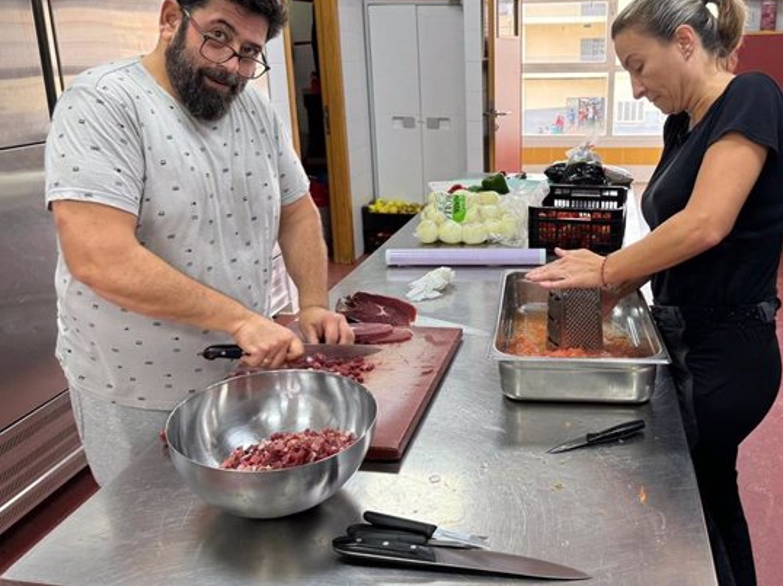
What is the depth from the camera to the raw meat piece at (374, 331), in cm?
156.1
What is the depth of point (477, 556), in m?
0.925
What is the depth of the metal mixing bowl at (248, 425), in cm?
114.1
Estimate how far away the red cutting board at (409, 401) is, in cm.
139.3
